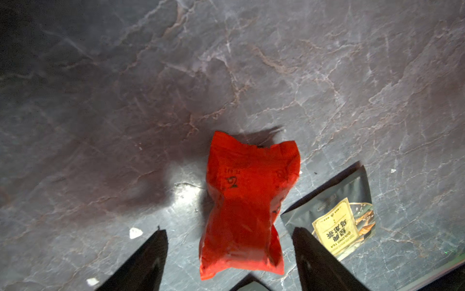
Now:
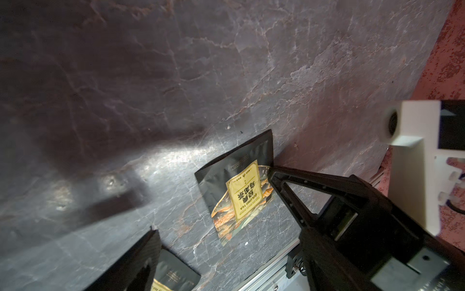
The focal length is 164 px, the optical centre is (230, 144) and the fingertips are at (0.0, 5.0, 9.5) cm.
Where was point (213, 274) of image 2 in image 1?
out of view
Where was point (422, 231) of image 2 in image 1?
out of view
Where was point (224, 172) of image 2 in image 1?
[310, 214]
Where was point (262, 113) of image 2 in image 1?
[338, 150]
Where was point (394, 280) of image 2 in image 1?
out of view
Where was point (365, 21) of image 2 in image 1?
out of view
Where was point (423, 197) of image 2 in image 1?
out of view
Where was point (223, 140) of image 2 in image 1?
[297, 184]
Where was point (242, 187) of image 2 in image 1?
[331, 226]
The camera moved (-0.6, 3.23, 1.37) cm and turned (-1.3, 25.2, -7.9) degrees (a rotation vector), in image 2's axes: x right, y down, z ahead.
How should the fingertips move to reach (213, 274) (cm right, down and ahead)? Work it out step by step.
In image 1: out of view, so can't triangulate
Depth ≈ 18.4 cm
Right of the camera ≈ -2.0 cm
Down from the camera ≈ 13.7 cm
Offset = (right, down, depth) − fingertips = (-2.0, 13.7, 18.4) − (0.0, 5.0, 9.5) = (-2.0, 8.7, 8.9) cm
Between the fingers? no
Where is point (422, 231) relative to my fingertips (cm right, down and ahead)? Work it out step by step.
In image 1: out of view, so can't triangulate
Depth ≈ 10.4 cm
Right of the camera ≈ 12.2 cm
Down from the camera ≈ 5.2 cm
Offset = (right, down, depth) − fingertips = (12.2, 5.2, 10.4) − (0.0, 5.0, 9.5) = (12.2, 0.2, 0.9) cm
Between the fingers? no
